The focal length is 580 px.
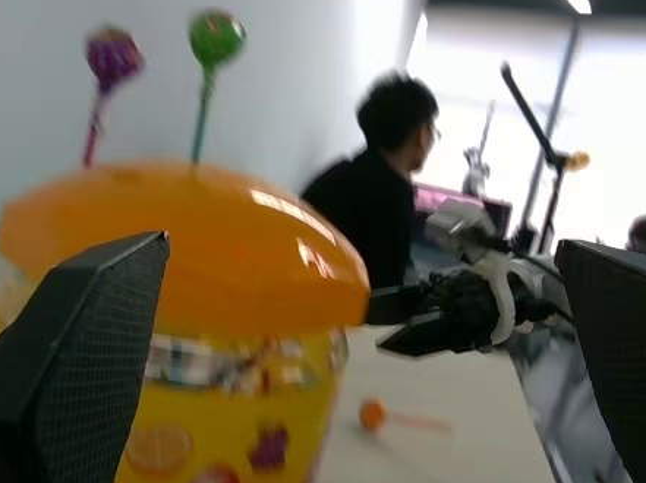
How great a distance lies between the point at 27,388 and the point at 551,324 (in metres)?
0.41

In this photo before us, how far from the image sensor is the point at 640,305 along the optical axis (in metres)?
0.08

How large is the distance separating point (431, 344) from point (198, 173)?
0.27 metres

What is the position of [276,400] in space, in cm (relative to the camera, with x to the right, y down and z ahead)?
(-1.5, 5.1, 18.9)

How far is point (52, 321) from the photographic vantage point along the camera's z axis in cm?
6.6

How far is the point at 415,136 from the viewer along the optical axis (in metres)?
1.28

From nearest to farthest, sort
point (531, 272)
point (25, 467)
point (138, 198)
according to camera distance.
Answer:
1. point (25, 467)
2. point (138, 198)
3. point (531, 272)

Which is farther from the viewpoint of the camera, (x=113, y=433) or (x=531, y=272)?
(x=531, y=272)

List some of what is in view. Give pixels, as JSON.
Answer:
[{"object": "jar", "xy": [198, 365]}]

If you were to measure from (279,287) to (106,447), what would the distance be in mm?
108

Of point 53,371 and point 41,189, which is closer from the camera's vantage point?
point 53,371

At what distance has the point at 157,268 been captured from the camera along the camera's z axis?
0.10 meters

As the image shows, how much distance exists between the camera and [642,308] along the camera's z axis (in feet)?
0.26

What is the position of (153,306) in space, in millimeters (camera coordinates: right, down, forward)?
(-29, 11, 97)

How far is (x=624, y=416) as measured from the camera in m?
0.08

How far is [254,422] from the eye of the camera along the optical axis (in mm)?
187

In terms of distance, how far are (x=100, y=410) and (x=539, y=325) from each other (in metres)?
0.39

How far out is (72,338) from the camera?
0.07 m
